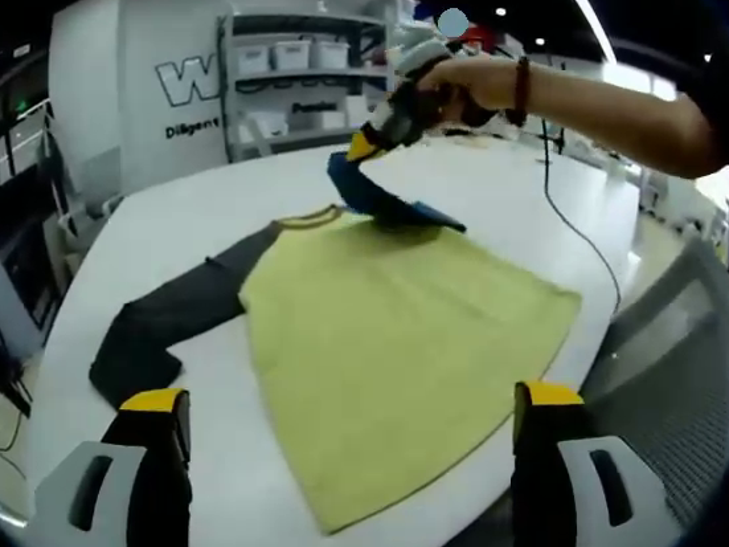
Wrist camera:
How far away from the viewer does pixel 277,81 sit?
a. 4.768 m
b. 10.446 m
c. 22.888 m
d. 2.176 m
d

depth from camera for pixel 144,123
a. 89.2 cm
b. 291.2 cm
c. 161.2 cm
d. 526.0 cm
c

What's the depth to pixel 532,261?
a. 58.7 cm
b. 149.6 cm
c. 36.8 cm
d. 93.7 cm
c

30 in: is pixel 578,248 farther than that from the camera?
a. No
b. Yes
a

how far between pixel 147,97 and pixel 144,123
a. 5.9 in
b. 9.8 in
b

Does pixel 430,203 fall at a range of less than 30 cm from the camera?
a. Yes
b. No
b

